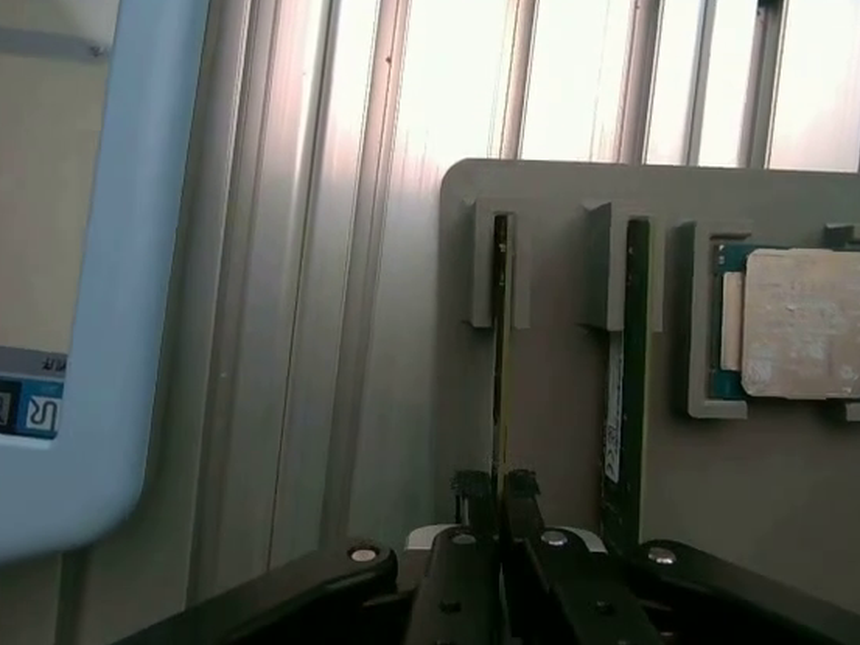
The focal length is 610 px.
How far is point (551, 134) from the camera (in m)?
0.193
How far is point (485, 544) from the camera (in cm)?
10.5
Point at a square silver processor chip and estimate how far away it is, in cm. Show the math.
Pixel: (814, 324)
Endpoints: (808, 398), (816, 249)
Size in the image = √((816 - 808)² + (398 - 249)²) = 149 px
True size ≈ 4.3 cm
Depth = focal length · true size / size in the image = 610 · 4.3 / 149 = 17.6 cm
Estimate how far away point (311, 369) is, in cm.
19.1
